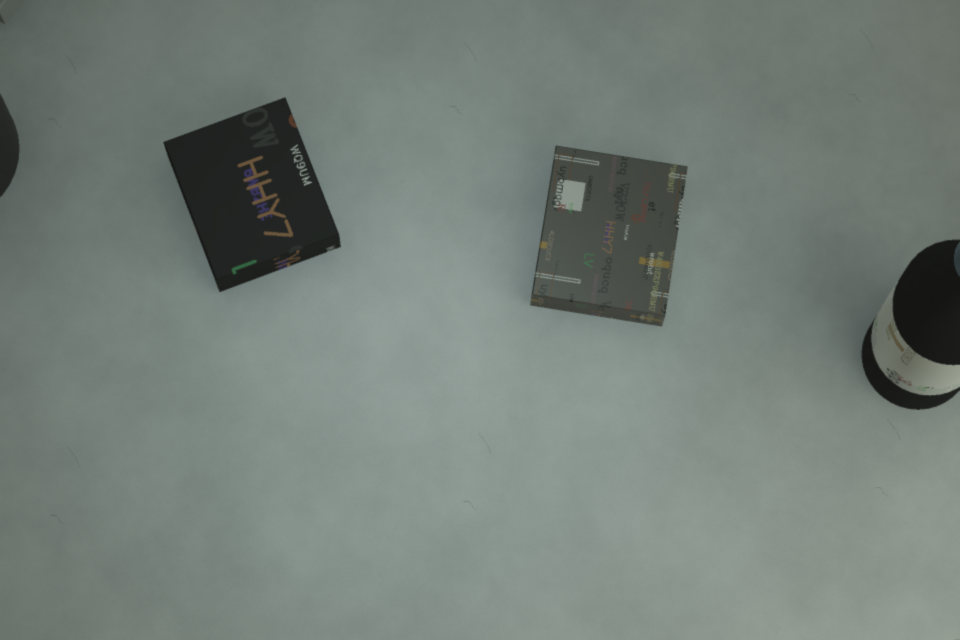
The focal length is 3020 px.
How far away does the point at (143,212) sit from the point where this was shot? 1.66 metres
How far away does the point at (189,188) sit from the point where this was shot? 1.63 metres
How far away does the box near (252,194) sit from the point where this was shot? 1.63 metres
